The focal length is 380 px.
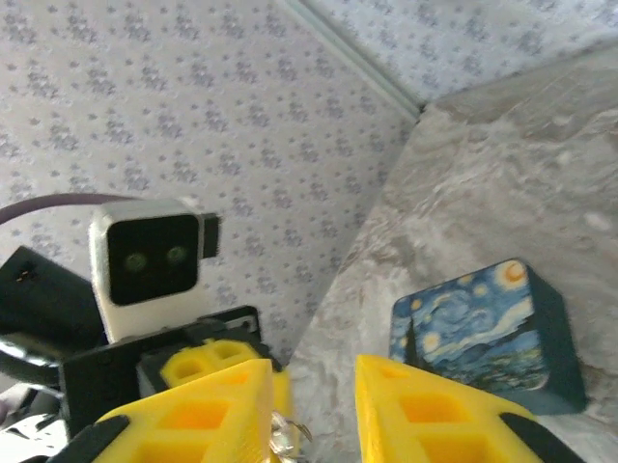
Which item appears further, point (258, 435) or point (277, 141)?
point (277, 141)

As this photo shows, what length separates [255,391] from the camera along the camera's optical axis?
73 mm

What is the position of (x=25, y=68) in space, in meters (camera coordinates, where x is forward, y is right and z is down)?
(0.605, -0.461, -0.264)

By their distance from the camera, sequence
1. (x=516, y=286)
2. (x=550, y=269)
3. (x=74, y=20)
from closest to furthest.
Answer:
1. (x=516, y=286)
2. (x=550, y=269)
3. (x=74, y=20)

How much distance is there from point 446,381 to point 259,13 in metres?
0.827

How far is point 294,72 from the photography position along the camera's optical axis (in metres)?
0.786

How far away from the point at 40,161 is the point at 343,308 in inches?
22.88

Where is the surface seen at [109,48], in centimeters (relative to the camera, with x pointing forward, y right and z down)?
(64.9, -34.9, -31.9)

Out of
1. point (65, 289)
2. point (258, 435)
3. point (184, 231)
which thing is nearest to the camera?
point (258, 435)

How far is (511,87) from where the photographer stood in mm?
631

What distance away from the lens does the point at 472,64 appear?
694 millimetres

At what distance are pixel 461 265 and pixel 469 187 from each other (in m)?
0.139

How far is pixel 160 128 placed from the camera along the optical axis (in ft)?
2.276

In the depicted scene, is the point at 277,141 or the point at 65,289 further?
the point at 277,141

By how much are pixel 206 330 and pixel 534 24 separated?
0.648 m

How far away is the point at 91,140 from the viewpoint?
0.651 meters

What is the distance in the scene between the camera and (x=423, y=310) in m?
0.438

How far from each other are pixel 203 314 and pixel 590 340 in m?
0.359

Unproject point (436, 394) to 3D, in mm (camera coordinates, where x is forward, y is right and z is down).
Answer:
(71, 24, 31)

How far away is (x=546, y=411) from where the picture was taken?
331 mm

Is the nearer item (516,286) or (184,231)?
(184,231)

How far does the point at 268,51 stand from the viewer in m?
0.760

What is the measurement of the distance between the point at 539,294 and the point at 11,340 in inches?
16.06
